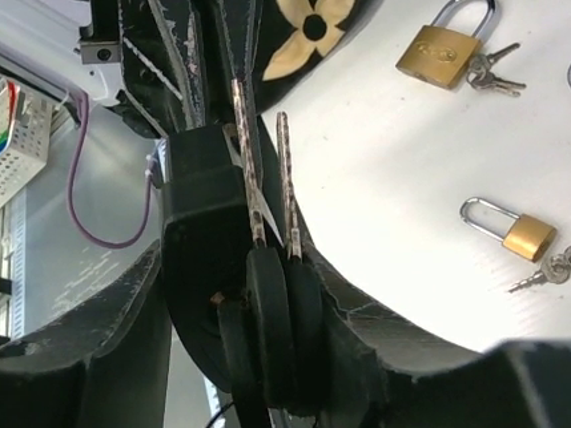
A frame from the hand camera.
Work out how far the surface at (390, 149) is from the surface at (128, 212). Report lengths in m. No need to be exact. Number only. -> 0.40
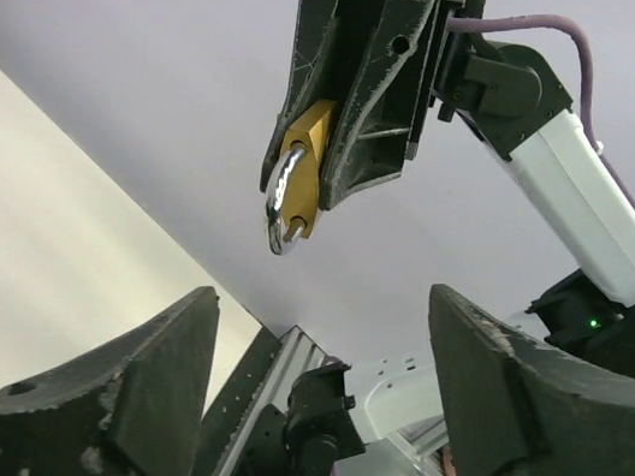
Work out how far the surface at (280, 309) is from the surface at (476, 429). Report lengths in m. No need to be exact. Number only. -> 0.71
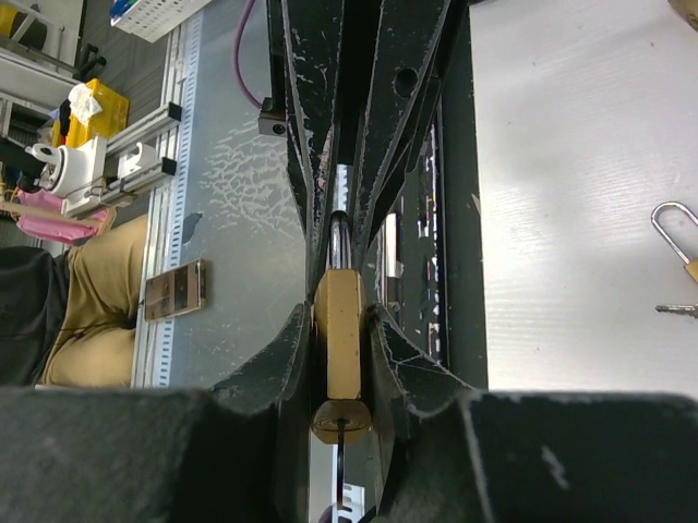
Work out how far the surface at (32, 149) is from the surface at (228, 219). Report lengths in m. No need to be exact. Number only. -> 0.52
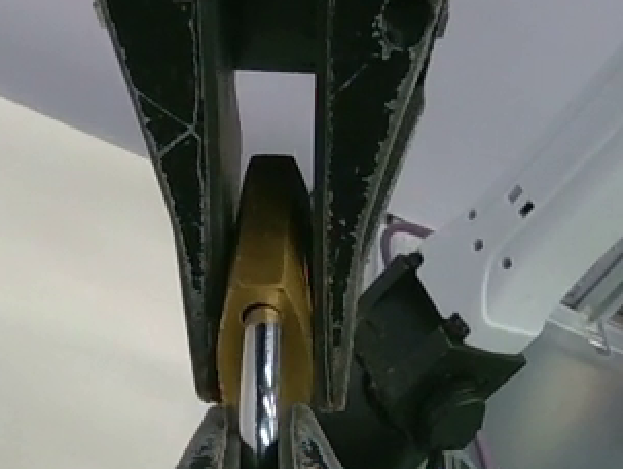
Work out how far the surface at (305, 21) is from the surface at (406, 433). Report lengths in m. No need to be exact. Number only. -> 0.32
